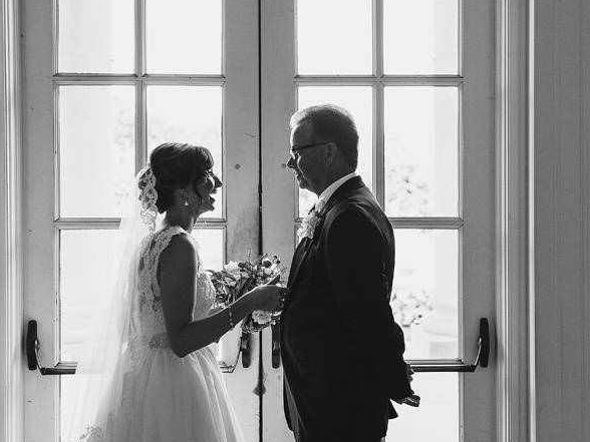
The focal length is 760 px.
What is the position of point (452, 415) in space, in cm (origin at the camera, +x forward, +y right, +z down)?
(271, 56, 69)

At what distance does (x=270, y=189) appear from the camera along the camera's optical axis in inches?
105

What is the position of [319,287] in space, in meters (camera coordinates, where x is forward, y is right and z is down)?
(2.16, 0.07, 0.19)

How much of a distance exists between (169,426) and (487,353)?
1146mm

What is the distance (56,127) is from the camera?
263cm

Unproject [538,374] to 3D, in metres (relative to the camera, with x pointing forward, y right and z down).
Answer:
(2.45, 0.77, 0.49)

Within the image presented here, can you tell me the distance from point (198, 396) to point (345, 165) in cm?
82

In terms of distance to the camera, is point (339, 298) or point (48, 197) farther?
point (48, 197)

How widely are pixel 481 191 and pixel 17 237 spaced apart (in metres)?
1.61

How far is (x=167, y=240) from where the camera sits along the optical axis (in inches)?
87.7

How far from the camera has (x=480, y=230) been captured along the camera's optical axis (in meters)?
2.69

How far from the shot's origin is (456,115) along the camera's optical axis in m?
2.72

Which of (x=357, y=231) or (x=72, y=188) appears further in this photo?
(x=72, y=188)

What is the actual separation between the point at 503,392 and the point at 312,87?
124 cm

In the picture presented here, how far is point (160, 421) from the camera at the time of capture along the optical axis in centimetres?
217

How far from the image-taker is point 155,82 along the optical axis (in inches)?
104

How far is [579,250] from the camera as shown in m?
2.45

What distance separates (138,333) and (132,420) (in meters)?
0.25

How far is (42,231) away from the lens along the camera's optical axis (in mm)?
2615

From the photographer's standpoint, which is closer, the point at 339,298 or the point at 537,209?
the point at 339,298

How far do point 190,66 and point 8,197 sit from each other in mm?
769
